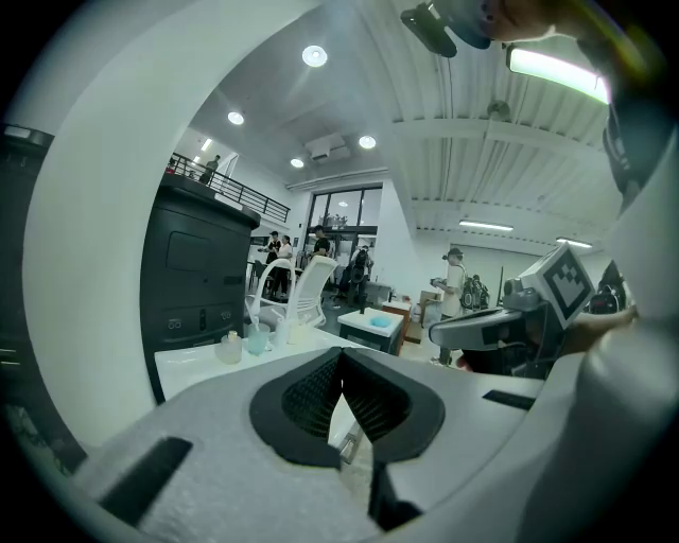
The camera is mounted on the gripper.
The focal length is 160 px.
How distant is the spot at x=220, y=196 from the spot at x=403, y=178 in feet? about 8 ft
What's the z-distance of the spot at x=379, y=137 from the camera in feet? about 5 ft
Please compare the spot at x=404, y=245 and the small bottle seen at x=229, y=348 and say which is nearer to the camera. the small bottle seen at x=229, y=348
